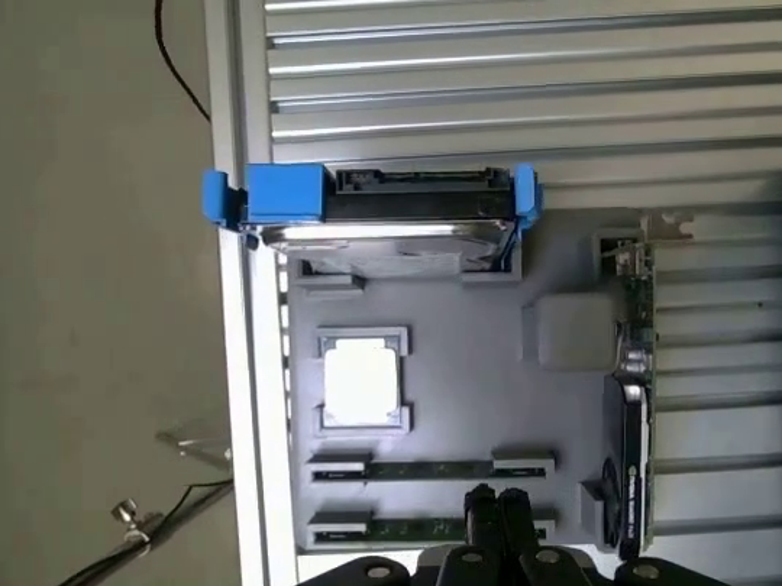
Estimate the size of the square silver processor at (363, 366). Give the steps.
Actual span ~ 6.5 cm
Edge pixels: (363, 327), (363, 436)
Span in pixels = 436 - 327 = 109 px
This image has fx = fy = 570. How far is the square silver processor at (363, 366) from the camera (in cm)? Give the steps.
Distance from the camera = focal length * actual span / span in pixels = 570 * 6.5 / 109 = 34.0 cm
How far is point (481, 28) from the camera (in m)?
0.355
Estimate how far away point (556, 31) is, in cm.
35.3
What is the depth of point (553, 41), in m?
0.353
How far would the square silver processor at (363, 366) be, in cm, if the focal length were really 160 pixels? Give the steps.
Distance from the camera = focal length * actual span / span in pixels = 160 * 6.5 / 109 = 9.5 cm
